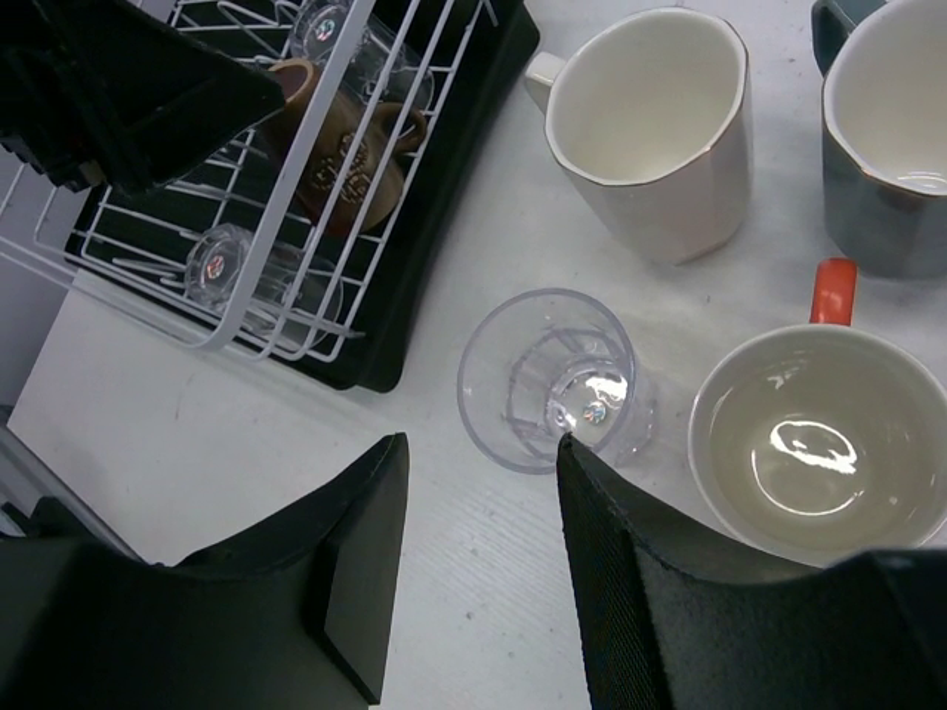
Is the robot's tool lined up with the brown cup, allowing 4 centimetres of error? Yes or no?
=> No.
Left or right of the gripper: the cream mug at 817,443?
=> right
fingertips to the brown cup, forward component along the tool axis only in centimetres? Just the number.
=> 23
